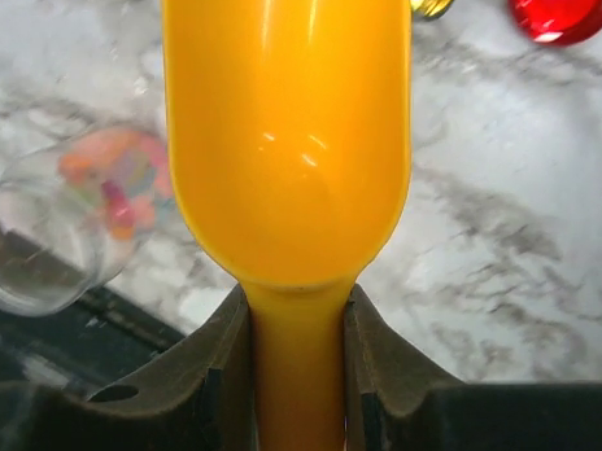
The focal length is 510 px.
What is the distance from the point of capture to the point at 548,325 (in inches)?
14.30

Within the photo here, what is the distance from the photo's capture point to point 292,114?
5.03 inches

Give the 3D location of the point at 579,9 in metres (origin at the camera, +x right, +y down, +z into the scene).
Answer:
(0.161, -0.125, 0.285)

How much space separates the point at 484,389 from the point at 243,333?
80 mm

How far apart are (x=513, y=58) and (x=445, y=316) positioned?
0.181 meters

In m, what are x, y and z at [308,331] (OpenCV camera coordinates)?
(0.002, 0.025, 0.120)

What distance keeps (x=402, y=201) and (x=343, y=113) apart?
0.027 meters

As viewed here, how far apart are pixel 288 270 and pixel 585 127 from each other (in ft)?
0.908

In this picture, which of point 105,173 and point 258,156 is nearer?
point 258,156

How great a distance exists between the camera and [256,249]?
0.399 ft

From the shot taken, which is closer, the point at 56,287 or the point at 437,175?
the point at 56,287

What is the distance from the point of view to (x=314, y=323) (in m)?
0.120

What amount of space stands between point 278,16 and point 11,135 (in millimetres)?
286

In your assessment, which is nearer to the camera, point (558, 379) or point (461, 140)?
point (461, 140)

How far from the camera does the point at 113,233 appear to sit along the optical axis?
9.72 inches

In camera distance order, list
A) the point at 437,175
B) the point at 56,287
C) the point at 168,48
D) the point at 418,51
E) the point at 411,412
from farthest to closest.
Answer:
the point at 437,175 → the point at 418,51 → the point at 56,287 → the point at 168,48 → the point at 411,412

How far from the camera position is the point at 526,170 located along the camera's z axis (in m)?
0.325

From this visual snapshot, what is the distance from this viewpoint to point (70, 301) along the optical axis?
23.4cm

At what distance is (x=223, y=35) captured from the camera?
123mm

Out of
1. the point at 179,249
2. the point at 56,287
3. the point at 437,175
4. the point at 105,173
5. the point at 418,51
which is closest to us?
the point at 56,287

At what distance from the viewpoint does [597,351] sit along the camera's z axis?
0.368m

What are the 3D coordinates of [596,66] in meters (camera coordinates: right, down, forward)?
(0.180, -0.097, 0.300)

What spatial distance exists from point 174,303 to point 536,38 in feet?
0.979
